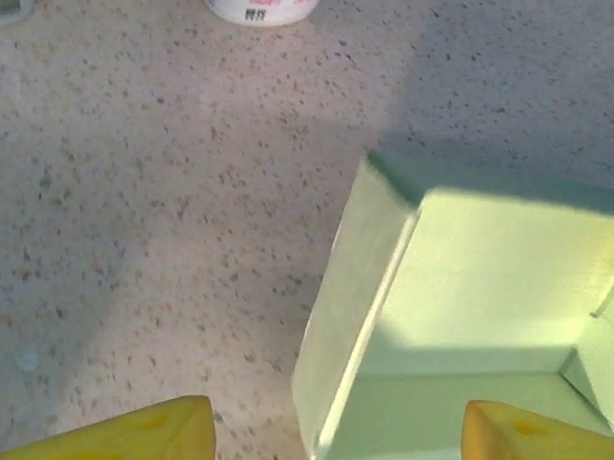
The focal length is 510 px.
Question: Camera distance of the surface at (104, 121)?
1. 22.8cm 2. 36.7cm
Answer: 1

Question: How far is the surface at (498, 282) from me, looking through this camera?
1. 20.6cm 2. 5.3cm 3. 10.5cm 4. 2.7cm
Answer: 1

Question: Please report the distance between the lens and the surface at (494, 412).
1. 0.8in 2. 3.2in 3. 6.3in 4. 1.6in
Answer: 2

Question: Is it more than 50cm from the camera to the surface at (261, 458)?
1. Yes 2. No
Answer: 2

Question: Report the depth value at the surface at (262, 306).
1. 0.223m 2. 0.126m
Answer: 1

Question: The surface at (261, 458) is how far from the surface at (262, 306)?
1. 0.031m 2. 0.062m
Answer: 2

